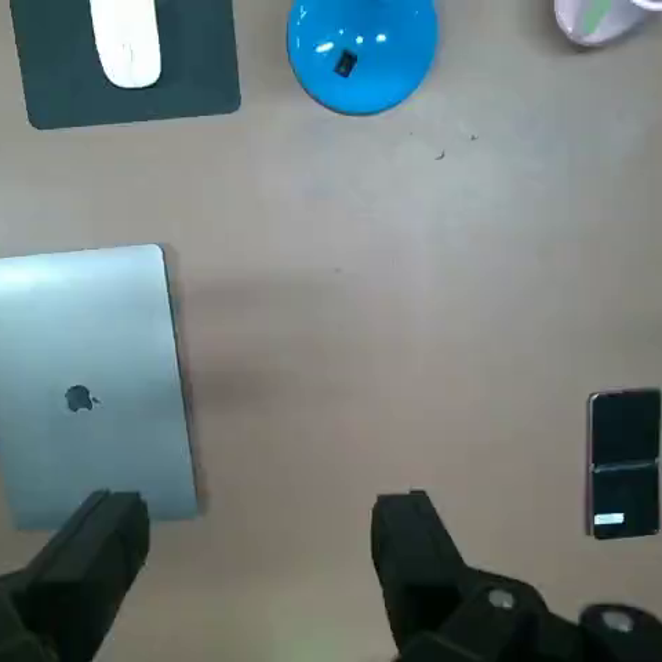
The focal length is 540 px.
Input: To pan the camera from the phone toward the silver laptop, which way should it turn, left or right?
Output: left
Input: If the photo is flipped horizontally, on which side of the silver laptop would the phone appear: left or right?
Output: left
